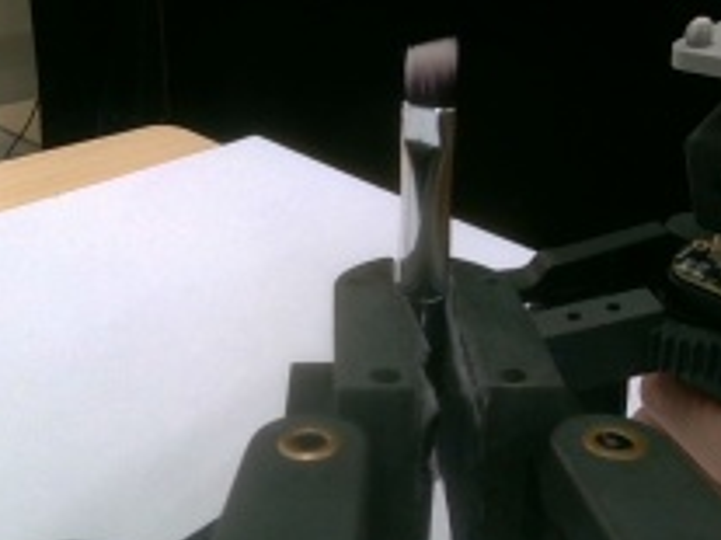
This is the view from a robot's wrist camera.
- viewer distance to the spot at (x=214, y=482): 29.6 centimetres.
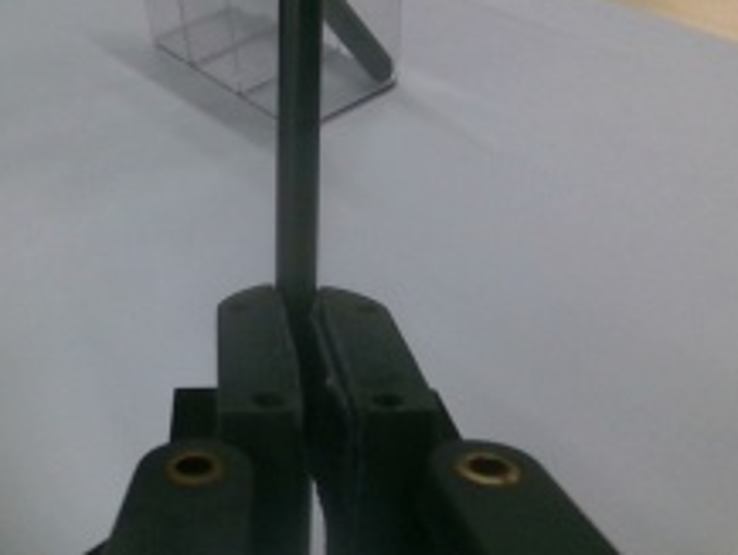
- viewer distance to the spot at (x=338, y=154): 29.6 centimetres.
